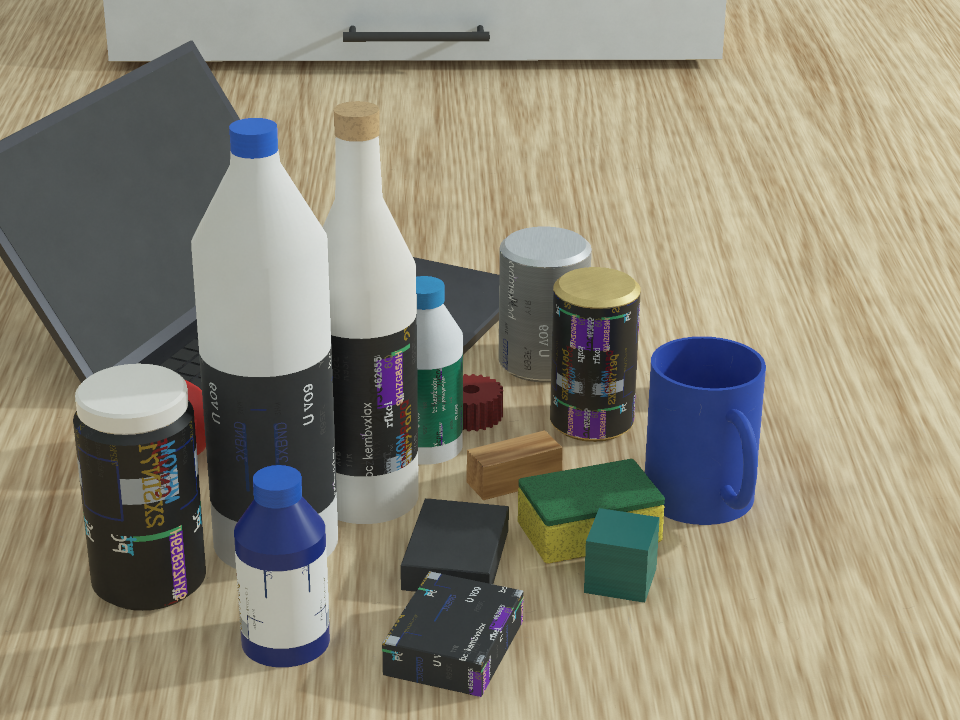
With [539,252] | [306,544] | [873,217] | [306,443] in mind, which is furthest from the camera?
[873,217]

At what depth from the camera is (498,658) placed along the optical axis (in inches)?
46.84

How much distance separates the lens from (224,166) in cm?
169.1

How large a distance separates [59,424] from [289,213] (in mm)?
378

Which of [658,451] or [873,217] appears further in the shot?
[873,217]

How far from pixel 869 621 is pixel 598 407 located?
0.937ft

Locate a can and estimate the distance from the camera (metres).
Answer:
(594, 353), 1.402 metres

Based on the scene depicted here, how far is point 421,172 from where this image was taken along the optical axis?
75.63 inches

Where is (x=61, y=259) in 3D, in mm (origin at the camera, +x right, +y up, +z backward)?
(-336, 81, -1499)

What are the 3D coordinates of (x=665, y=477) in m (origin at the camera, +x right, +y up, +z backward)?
(0.133, -0.084, -1.336)

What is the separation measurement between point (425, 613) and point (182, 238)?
0.544 metres

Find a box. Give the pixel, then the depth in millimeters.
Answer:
[453, 633], 1180 millimeters

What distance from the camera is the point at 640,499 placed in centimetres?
130.0

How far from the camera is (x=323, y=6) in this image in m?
2.151

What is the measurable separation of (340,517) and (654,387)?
0.244 meters

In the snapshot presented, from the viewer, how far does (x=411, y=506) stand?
1356mm

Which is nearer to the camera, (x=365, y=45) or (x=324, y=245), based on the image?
(x=324, y=245)

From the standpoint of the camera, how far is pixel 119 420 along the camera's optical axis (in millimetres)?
1172

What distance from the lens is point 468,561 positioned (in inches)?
49.61
